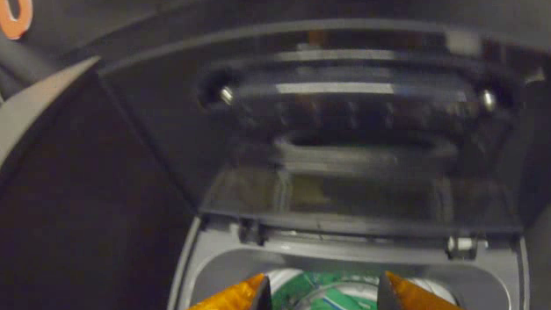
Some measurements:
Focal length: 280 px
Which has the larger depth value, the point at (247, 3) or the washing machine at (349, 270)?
The point at (247, 3).
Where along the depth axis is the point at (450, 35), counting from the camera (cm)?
About 11.3 cm.
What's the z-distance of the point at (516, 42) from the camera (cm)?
About 9.7 cm.
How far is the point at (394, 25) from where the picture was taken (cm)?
About 12.0 cm.
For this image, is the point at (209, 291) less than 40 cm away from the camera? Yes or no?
Yes.
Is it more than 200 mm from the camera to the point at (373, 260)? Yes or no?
Yes.
